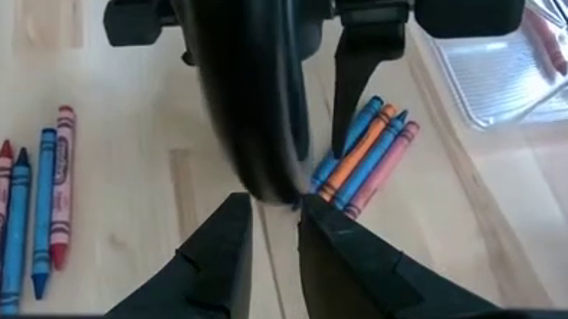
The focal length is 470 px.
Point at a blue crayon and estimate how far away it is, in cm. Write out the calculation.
Location: (48, 135)
Edges: (40, 299), (46, 128)
Apparent size = sqrt((46 - 40)^2 + (299 - 128)^2) = 171 px
Physical size: about 9.1 cm
Depth = focal length * physical size / apparent size = 470 * 9.1 / 171 = 25.0 cm
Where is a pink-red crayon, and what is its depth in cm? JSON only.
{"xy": [380, 174], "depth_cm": 26.5}
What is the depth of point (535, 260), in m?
0.255
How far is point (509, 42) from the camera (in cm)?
32.7
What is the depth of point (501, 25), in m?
0.177
